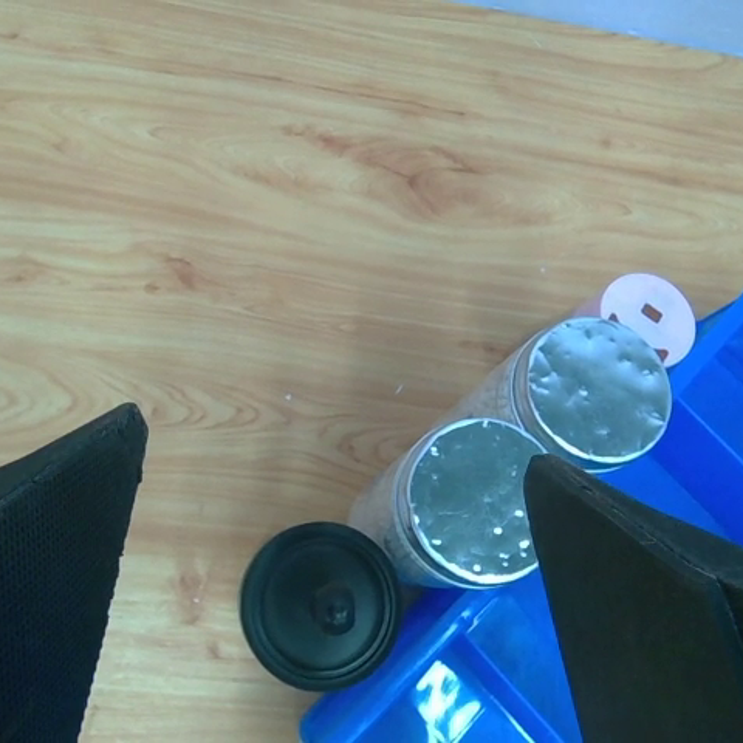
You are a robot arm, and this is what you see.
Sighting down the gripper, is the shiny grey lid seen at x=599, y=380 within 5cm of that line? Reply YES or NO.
NO
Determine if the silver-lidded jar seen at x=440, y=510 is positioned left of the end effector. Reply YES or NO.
NO
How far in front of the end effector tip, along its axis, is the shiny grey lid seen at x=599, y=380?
7.6cm
